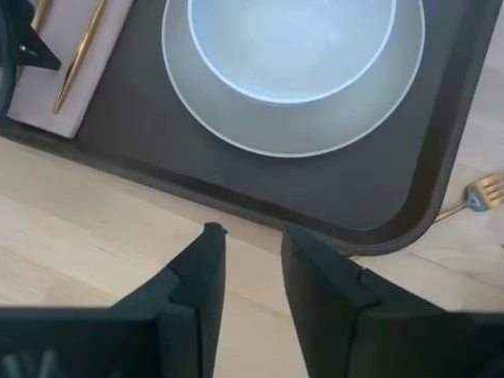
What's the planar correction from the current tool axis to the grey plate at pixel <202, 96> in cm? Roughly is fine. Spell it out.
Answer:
Left: three centimetres / up: three centimetres
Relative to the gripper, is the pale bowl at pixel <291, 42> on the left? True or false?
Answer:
False
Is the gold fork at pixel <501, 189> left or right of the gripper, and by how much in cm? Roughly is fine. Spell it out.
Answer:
Right: twenty-four centimetres
